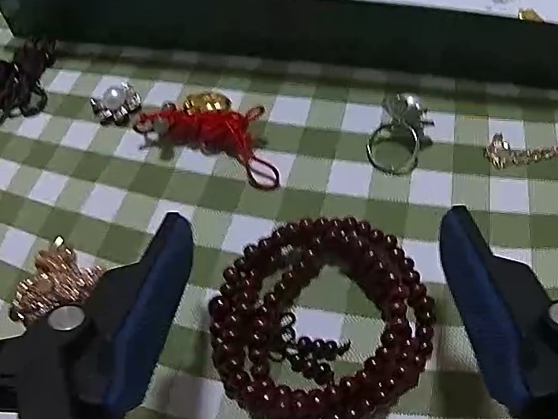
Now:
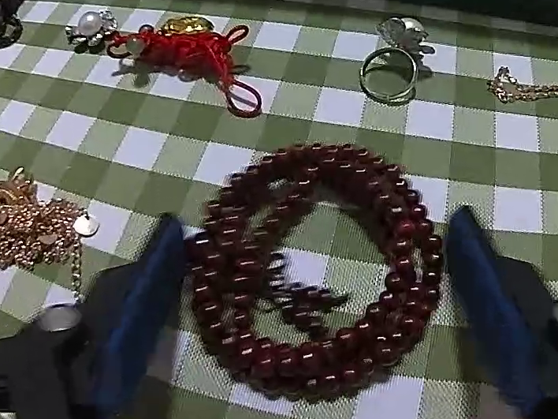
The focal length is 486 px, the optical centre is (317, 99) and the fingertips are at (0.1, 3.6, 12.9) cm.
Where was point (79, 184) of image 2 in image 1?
[116, 253]
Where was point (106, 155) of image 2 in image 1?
[140, 226]
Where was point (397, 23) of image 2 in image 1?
[400, 100]
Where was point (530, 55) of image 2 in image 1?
[523, 119]
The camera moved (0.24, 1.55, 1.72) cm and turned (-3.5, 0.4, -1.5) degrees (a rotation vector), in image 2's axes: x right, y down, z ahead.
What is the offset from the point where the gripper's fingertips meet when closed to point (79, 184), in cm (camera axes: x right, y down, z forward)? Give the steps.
In image 1: (116, 253)
Lens distortion: large, but it mostly cancels out here
Corrected for the turn = (116, 253) rotated by (3.5, -0.4, 1.5) degrees = (112, 216)
Disparity in x = 112 − 79 = 33 px
Pixels from centre = 112 − 317 = -205 px
Depth = (focal length × move right − pixels from centre × move ahead) / disparity = (486 × 0.24 − (-205) × 1.72) / 33 = (116.64 − (-352.6)) / 33 = 469.24 / 33 = 14.2 cm
Right of the camera ≈ -7.7 cm
Down from the camera ≈ 2.7 cm
From the fingertips = (right, down, depth) − fingertips = (-7.7, 2.7, 14.2) − (0.1, 3.6, 12.9) = (-7.8, -0.9, 1.3) cm
Would closing now pinch that exact spot? no
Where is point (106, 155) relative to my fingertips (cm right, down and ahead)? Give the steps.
In image 1: (140, 226)
Lens distortion: too large to triangulate
Depth ≈ 14.3 cm
Right of the camera ≈ -6.7 cm
Down from the camera ≈ 1.8 cm
From the fingertips = (right, down, depth) − fingertips = (-6.7, 1.8, 14.3) − (0.1, 3.6, 12.9) = (-6.8, -1.8, 1.4) cm
Would closing now pinch that exact spot? no
